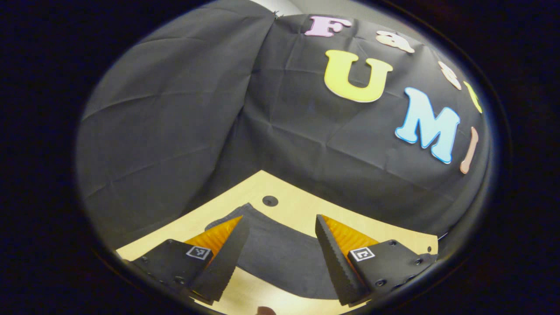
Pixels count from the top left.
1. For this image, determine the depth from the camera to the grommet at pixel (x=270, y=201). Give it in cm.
55.4 cm from the camera.
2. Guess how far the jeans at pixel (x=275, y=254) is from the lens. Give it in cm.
It's about 32.0 cm away.
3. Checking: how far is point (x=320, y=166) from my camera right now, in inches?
Its depth is about 32.6 in.
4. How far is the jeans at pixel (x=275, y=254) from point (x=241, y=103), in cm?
Estimated: 121.6 cm.
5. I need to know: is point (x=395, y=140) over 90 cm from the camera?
no
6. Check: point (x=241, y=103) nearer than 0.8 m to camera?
no
